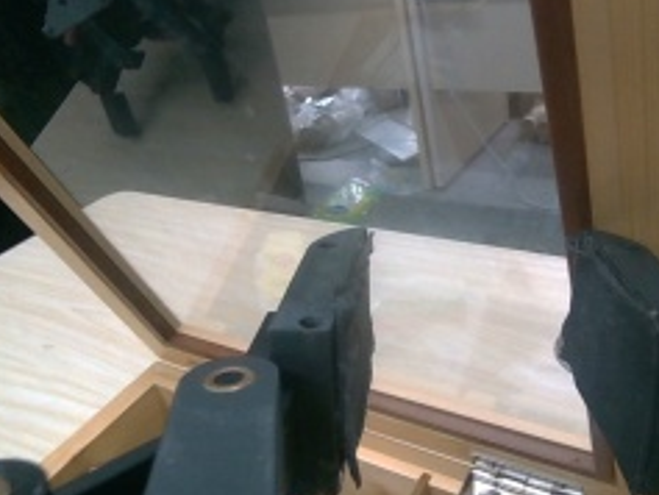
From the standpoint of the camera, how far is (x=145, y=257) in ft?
0.78

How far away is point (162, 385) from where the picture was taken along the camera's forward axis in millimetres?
281

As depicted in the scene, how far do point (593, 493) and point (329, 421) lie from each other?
14.7 cm

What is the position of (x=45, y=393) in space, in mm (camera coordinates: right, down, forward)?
(-180, 94, 419)

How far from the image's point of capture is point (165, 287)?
0.26m

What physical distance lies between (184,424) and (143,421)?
23.6 cm

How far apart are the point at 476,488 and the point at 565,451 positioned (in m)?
0.03

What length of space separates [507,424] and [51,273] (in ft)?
1.52

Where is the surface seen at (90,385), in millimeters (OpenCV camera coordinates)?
(-151, 88, 415)

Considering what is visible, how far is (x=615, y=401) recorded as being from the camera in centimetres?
7.6

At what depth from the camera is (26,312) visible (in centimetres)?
51.1

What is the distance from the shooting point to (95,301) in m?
0.50

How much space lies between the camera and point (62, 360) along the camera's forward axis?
446 millimetres

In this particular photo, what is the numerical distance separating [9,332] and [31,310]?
0.03 metres

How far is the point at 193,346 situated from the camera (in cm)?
28.4

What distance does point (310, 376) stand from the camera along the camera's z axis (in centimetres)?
7.1

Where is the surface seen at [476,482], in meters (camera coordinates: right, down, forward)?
(0.050, 0.079, 0.200)
